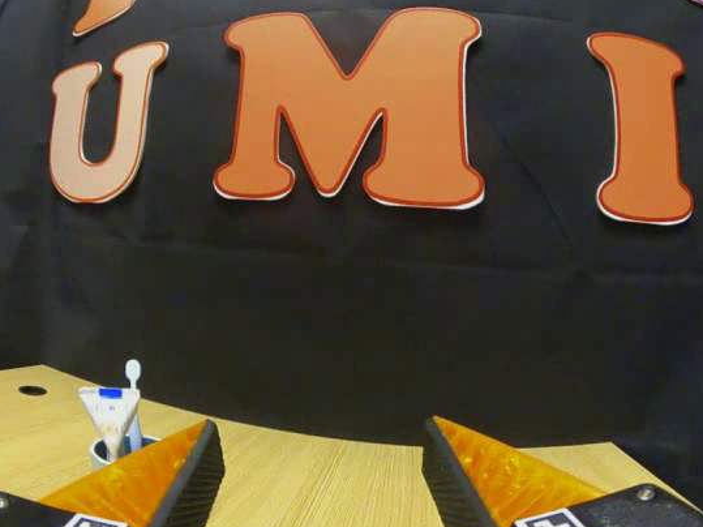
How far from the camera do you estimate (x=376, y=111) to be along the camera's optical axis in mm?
506

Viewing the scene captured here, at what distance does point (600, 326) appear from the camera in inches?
18.83

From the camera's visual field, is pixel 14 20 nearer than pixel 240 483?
No

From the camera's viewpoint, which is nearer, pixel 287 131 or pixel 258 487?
pixel 258 487

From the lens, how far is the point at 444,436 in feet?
0.452

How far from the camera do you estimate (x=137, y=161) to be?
0.597m

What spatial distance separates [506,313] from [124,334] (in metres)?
0.613

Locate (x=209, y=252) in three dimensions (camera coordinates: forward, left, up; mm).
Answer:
(589, 208, 17)

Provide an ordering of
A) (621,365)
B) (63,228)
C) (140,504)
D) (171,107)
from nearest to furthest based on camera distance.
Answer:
(140,504)
(621,365)
(171,107)
(63,228)

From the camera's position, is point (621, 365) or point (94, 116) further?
point (94, 116)

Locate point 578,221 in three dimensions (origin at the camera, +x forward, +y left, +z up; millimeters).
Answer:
(471, -287, 57)

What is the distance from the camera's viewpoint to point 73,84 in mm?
615

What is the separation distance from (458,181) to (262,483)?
484 millimetres

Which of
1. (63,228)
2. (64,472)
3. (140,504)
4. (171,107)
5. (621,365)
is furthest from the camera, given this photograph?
(63,228)

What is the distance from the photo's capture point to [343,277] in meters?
0.549

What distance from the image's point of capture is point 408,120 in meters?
0.500

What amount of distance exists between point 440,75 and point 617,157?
0.262 meters

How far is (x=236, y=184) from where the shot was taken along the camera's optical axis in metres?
0.564

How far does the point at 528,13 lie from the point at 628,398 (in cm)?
62.5

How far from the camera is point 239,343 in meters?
0.598

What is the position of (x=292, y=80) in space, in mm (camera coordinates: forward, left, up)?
(524, 77, 287)

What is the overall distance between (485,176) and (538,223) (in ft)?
0.305
